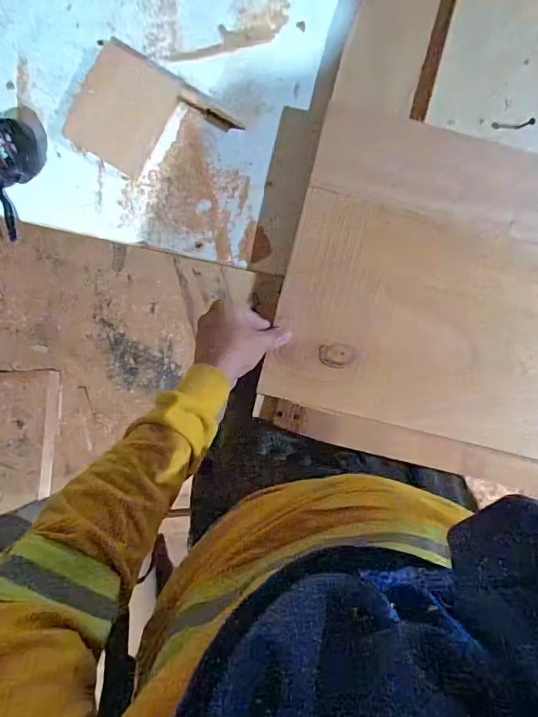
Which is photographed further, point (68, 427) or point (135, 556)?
point (68, 427)

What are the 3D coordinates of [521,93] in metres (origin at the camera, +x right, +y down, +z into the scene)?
(0.283, -0.297, 0.508)

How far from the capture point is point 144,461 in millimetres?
379

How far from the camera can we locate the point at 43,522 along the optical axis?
32.6 cm

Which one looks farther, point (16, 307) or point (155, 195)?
point (16, 307)

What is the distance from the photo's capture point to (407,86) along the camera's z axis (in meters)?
0.510

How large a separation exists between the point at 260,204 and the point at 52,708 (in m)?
0.498

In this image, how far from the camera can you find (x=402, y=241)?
525 millimetres

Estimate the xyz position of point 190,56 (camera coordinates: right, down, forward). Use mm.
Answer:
(-92, -352, 528)

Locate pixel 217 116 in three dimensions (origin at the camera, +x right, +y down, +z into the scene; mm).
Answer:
(-61, -286, 534)

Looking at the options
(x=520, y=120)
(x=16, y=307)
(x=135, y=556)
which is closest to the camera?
(x=135, y=556)

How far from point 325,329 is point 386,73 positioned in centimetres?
29.5

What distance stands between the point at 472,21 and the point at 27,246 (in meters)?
1.182

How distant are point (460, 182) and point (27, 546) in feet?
1.800

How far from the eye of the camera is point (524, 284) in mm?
538

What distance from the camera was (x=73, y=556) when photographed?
12.56 inches

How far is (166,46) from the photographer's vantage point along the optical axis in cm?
52.8

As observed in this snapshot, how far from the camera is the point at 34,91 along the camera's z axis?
20.93 inches

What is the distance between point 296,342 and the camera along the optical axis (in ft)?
1.749

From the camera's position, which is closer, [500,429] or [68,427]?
[500,429]

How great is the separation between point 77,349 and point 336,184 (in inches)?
41.62

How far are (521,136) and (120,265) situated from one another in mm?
1060

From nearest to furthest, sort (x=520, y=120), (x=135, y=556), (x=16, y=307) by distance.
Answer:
(x=135, y=556)
(x=520, y=120)
(x=16, y=307)
